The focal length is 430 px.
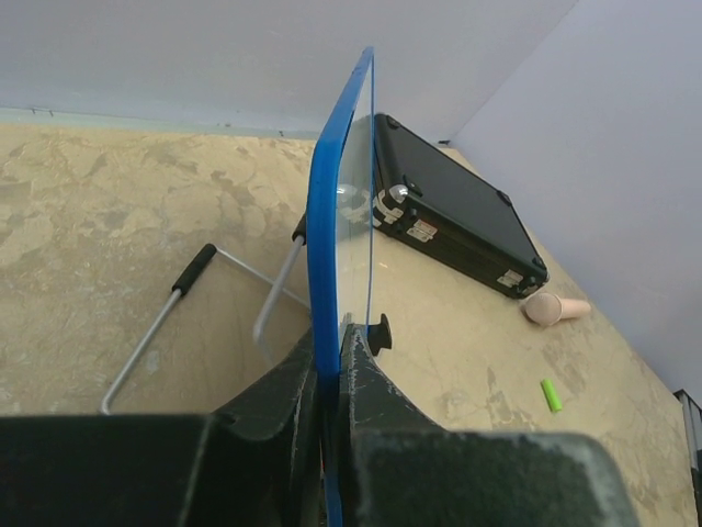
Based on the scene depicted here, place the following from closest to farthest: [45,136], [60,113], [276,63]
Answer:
[45,136], [60,113], [276,63]

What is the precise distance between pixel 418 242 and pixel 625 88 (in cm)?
62.1

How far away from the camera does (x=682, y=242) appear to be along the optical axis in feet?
2.690

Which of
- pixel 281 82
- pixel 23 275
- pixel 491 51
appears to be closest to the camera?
pixel 23 275

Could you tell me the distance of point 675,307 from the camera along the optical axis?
84.7 cm

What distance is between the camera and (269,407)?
7.8 cm

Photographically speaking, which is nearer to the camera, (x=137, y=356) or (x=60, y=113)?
(x=137, y=356)

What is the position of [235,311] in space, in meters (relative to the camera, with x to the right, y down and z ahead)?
(-0.091, 0.033, 0.317)

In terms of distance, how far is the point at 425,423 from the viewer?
73 mm

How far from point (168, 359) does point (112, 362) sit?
0.103ft

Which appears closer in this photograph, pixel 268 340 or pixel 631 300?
pixel 268 340

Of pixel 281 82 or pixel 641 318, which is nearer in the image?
pixel 281 82

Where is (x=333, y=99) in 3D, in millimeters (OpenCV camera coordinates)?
(-34, -232, 592)

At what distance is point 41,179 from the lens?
287 mm

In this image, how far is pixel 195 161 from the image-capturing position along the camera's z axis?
39.6cm

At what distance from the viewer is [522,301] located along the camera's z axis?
0.663 meters

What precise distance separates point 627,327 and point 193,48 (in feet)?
3.106

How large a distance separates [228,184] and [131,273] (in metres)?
0.148

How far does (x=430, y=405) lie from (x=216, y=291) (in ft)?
0.698

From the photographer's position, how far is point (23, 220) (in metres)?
0.262

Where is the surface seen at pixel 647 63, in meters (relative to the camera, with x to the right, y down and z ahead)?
(0.549, -0.386, 0.802)

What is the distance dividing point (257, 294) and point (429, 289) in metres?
0.239

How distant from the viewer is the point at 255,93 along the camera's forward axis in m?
0.485
